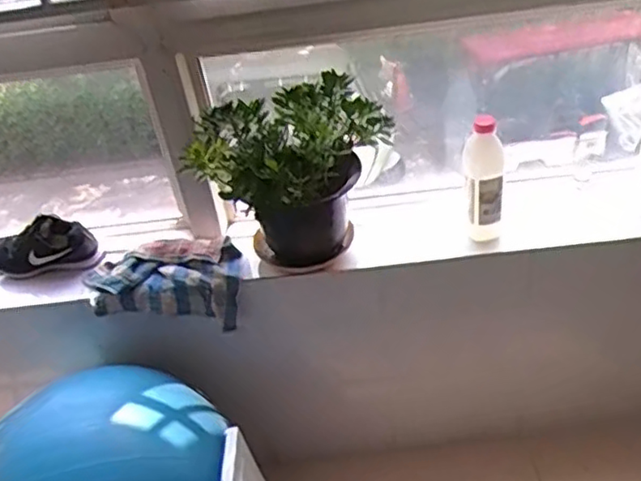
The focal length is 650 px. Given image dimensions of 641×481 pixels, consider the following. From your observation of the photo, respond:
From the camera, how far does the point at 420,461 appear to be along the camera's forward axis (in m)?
1.61

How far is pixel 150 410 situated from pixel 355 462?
0.65 metres

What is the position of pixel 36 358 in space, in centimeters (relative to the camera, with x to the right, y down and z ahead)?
(-70.1, 29.3, 163.5)

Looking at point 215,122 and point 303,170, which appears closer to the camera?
point 303,170

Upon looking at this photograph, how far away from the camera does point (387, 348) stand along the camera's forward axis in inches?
59.57

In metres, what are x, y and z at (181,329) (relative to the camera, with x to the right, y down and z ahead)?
(-0.289, 0.186, 1.368)

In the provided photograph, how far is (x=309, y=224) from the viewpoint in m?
1.18

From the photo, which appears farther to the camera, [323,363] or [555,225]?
[323,363]

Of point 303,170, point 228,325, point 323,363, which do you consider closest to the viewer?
point 303,170

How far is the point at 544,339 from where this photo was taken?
153.6 cm

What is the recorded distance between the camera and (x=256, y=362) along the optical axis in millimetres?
1462

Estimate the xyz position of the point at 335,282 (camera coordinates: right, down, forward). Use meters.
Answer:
(0.031, 0.088, 1.354)

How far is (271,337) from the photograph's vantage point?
4.659 ft

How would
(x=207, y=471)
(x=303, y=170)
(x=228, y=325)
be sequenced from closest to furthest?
(x=303, y=170) → (x=207, y=471) → (x=228, y=325)

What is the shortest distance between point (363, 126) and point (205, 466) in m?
0.70

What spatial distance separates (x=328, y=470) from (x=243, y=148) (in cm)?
91.4

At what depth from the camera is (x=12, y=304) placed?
145.8cm

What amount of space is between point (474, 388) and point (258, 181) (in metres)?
0.83

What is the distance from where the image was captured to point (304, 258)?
1.27 metres

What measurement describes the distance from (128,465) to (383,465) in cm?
70.4

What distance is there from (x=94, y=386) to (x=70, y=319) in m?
0.27

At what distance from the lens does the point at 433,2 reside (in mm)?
1072
